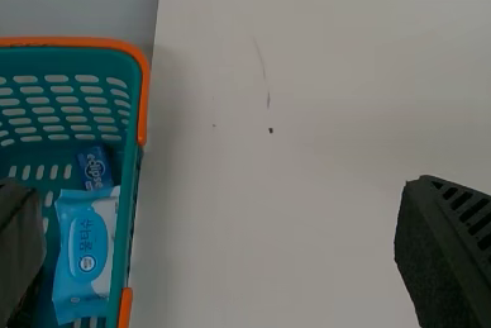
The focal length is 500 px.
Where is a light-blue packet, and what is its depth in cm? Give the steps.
Location: (85, 213)
Endpoints: (82, 316), (88, 191)
Size in pixels = sqrt((88 - 82)^2 + (316 - 191)^2) = 125 px
True size: about 13.9 cm
Distance = focal length * true size / size in pixels = 500 * 13.9 / 125 = 55.6 cm
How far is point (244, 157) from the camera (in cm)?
49.0
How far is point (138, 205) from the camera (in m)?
0.47
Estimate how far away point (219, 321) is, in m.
0.42
